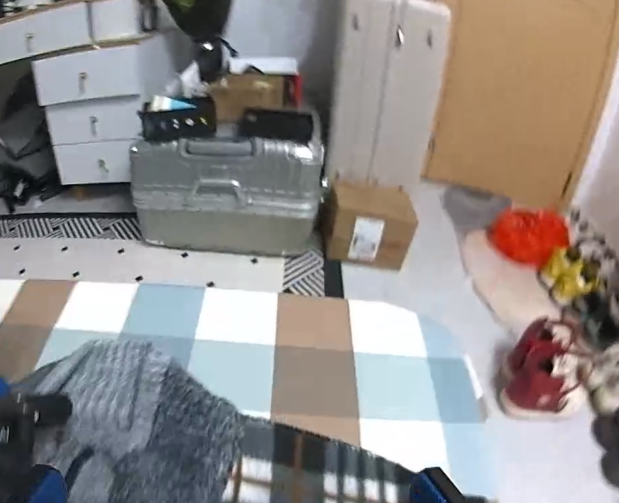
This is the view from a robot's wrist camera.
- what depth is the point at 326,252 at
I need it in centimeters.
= 109.9
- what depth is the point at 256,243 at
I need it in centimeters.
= 104.9
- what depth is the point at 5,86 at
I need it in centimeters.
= 122.3
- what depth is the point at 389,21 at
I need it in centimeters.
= 96.9
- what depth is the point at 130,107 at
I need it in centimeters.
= 109.7
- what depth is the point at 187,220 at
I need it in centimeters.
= 101.4
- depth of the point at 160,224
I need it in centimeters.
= 101.9
